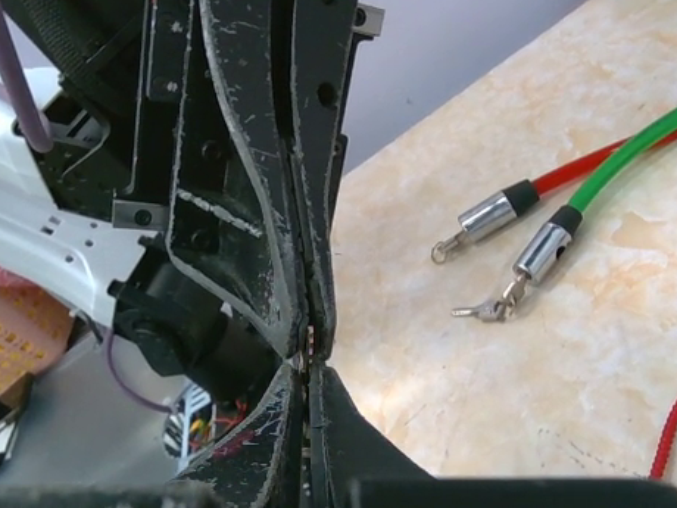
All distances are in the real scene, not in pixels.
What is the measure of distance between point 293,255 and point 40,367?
2.584 feet

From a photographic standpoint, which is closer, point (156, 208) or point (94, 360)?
point (156, 208)

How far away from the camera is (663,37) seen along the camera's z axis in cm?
50.5

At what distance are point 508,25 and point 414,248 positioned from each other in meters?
0.341

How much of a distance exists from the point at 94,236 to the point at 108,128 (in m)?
0.163

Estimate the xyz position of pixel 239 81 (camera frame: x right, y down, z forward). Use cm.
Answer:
(-2.8, -4.8, 16.6)

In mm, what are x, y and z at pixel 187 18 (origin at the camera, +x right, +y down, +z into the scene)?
(-46, -72, 180)

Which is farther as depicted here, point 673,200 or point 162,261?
point 162,261

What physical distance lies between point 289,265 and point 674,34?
495 millimetres

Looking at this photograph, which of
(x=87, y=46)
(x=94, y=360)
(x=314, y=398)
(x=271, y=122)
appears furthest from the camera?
(x=94, y=360)

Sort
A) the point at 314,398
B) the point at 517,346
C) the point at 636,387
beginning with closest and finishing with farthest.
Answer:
the point at 314,398
the point at 636,387
the point at 517,346

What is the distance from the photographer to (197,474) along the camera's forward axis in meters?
0.077

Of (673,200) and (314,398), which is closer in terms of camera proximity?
(314,398)

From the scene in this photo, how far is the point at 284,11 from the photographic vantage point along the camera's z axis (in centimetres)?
18.0

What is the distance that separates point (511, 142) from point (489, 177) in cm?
4.5

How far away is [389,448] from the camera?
0.090 meters

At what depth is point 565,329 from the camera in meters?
0.360

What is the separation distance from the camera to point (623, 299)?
13.79 inches

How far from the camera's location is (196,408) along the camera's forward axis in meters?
0.531

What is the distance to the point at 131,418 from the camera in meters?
0.587

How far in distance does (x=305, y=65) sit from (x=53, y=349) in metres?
0.764

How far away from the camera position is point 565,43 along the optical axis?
0.592 metres

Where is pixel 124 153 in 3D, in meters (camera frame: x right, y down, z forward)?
(-0.105, -0.049, 0.283)
